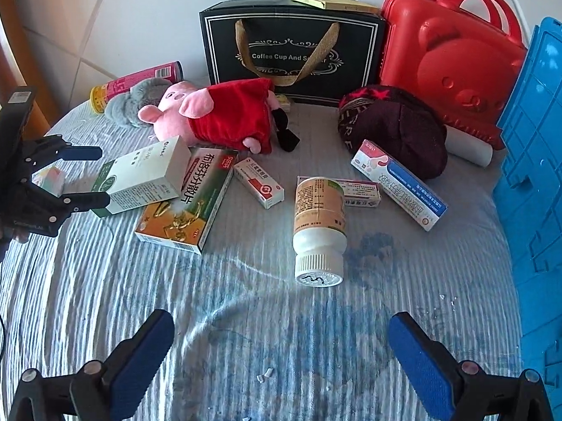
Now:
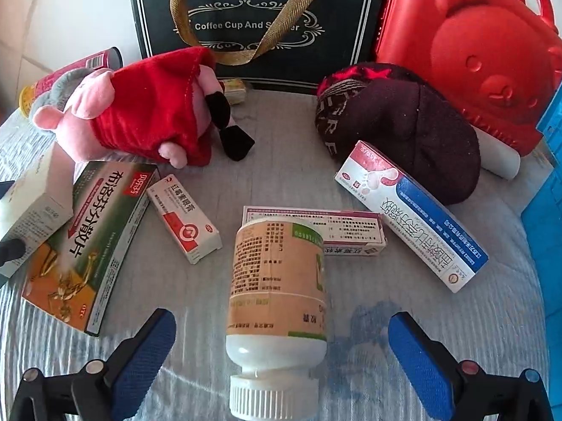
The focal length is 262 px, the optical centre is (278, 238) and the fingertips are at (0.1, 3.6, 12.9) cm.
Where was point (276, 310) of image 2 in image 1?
[322, 217]
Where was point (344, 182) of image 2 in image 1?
[356, 165]
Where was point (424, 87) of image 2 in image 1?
[404, 107]
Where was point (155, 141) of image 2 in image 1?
[242, 136]
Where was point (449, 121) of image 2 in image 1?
[421, 126]
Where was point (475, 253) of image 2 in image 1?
[437, 204]
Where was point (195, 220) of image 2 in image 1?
[269, 183]
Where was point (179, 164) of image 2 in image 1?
[256, 151]
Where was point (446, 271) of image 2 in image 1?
[420, 217]
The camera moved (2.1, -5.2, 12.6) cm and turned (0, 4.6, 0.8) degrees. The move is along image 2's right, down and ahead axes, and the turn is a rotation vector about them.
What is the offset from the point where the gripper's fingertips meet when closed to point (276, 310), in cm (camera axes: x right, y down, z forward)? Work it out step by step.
In image 1: (322, 217)
Lens distortion: small
Without the rotation = (322, 217) rotated by (0, -4.6, -0.8) degrees = (300, 217)
Shift in y = 217 - 310 = -93 px
Pixels from centre = 217 - 238 = -21 px
Depth = (focal length * move down - pixels from centre * move ahead) / shift = (262 * (-5.2) - (-21) * 12.6) / (-93) = (-1362.4 - (-264.6)) / (-93) = -1097.8 / (-93) = 11.8 cm
Right of the camera = (x - centre x) * depth / focal length = (276 - 278) * 11.8 / 262 = -0.1 cm
Down from the camera = (y - centre y) * depth / focal length = (310 - 238) * 11.8 / 262 = 3.2 cm
From the fingertips = (right, down, depth) - fingertips = (-0.1, 3.2, 11.8) - (0.1, 3.6, 12.9) = (-0.2, -0.4, -1.1) cm
Would the fingertips close on that exact spot? yes
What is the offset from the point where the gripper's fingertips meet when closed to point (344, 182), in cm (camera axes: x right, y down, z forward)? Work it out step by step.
In image 1: (356, 165)
Lens distortion: too large to triangulate
Depth by eye ~ 20.1 cm
Right of the camera ~ 5.2 cm
Down from the camera ~ -4.4 cm
From the fingertips = (right, down, depth) - fingertips = (5.2, -4.4, 20.1) - (0.1, 3.6, 12.9) = (5.1, -8.0, 7.2) cm
Would the fingertips close on that exact spot? no
